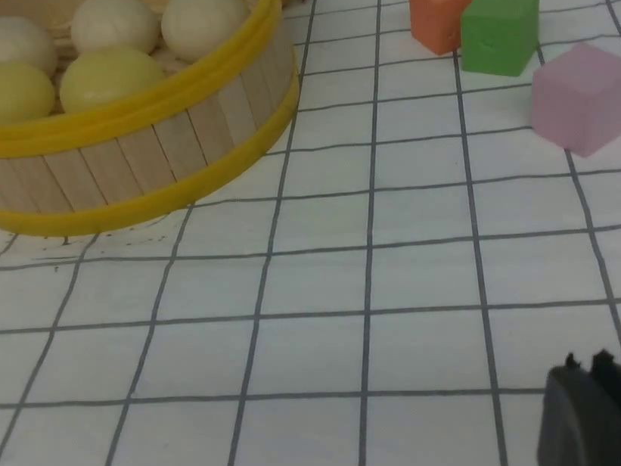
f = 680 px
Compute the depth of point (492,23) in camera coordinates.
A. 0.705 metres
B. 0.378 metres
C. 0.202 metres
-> B.
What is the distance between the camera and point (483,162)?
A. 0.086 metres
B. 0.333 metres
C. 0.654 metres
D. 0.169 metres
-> B.
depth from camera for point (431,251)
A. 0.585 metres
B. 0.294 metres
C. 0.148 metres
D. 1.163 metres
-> B.
